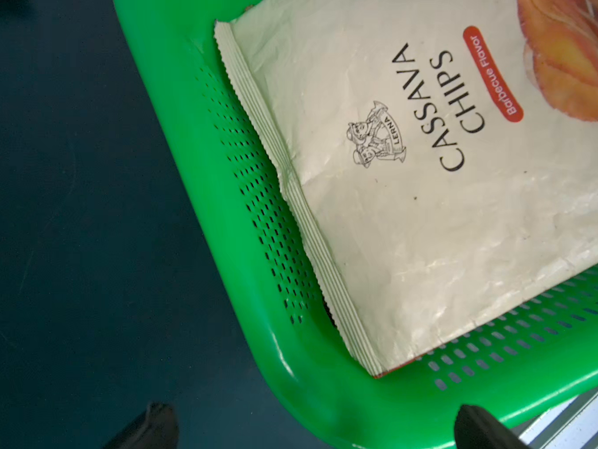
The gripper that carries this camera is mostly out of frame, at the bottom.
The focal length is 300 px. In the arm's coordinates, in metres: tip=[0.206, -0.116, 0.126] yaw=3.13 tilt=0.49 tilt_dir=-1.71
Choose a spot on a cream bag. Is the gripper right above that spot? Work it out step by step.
Cream bag: pixel (401, 217)
Where the gripper would land: (313, 391)
Error right in the picture ≈ 0.044 m
Error up in the picture ≈ 0.068 m
Picture right, in the arm's axes = (cos(yaw), sin(yaw)) = (cos(3.13), sin(3.13)) = (-1.000, 0.012)
Picture up, in the arm's axes = (-sin(yaw), cos(yaw)) = (-0.012, -1.000)
Move = error right · picture right + error up · picture up = 0.044 · (-1.000, 0.012) + 0.068 · (-0.012, -1.000) = (-0.045, -0.067) m
New position = tip + move = (0.206, -0.116) + (-0.045, -0.067) = (0.161, -0.183) m
Distance to move = √((-0.045)² + (-0.067)²) = 0.081 m
Lined up (within 0.02 m)? 0.081 ≥ 0.02, so no
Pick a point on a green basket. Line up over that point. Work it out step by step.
Green basket: pixel (310, 425)
Where the gripper would land: (313, 391)
Error right in the picture ≈ -0.001 m
Error up in the picture ≈ -0.012 m
Picture right, in the arm's axes = (cos(yaw), sin(yaw)) = (cos(3.13), sin(3.13)) = (-1.000, 0.012)
Picture up, in the arm's axes = (-sin(yaw), cos(yaw)) = (-0.012, -1.000)
Move = error right · picture right + error up · picture up = -0.001 · (-1.000, 0.012) + (-0.012) · (-0.012, -1.000) = (0.001, 0.012) m
New position = tip + move = (0.206, -0.116) + (0.001, 0.012) = (0.207, -0.104) m
Distance to move = √(0.001² + 0.012²) = 0.012 m
Lined up to begin with (within 0.02 m)? 0.012 < 0.02, so yes
